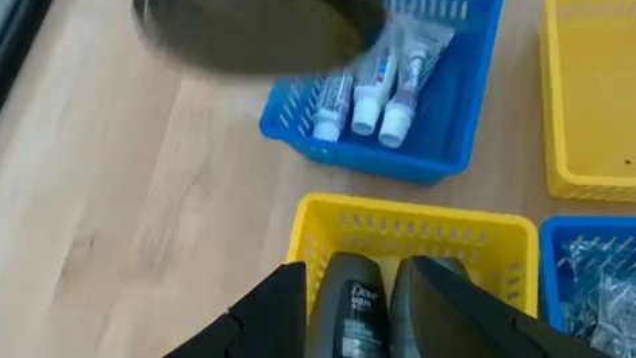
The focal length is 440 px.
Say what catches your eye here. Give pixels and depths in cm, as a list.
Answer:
- dark bottle [345, 341]: 20.9 cm

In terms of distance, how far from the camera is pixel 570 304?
0.634 feet

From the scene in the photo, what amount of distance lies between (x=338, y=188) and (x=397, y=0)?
0.14m

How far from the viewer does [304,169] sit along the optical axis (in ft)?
0.96

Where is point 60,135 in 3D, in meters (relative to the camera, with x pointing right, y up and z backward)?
(-0.203, 0.034, -0.341)

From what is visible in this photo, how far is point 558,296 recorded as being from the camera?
18.4 centimetres

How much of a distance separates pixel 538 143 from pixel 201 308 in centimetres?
23.3

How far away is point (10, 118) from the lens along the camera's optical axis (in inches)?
14.09

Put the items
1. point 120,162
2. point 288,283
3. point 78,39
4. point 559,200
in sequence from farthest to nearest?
1. point 78,39
2. point 120,162
3. point 559,200
4. point 288,283

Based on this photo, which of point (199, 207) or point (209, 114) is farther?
point (209, 114)

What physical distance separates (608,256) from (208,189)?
234 millimetres

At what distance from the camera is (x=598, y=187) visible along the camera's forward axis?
0.666 ft

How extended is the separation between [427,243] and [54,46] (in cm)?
35.8

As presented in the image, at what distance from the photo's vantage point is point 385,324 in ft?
0.73

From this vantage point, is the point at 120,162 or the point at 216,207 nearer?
the point at 216,207

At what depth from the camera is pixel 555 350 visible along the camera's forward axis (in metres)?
0.06

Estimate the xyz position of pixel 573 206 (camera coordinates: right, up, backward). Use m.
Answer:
(0.148, -0.016, -0.254)

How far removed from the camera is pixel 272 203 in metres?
0.29
